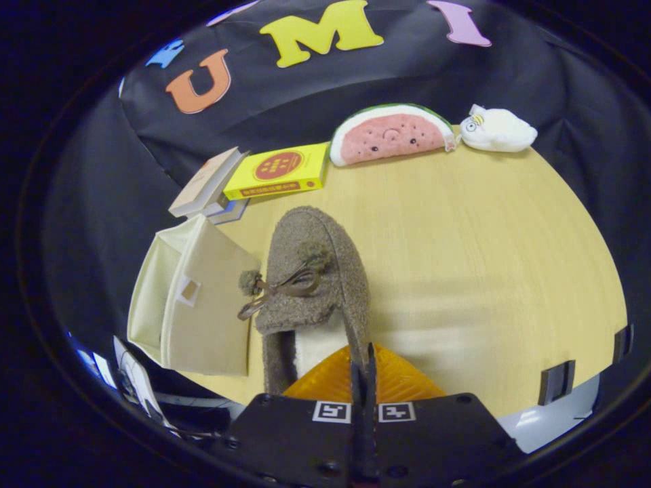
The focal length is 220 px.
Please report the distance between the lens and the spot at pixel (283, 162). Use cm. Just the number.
56.2
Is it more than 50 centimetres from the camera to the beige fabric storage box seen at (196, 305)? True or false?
False.
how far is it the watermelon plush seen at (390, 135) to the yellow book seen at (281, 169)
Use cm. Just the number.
28.8
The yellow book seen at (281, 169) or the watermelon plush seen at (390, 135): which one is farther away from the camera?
yellow book
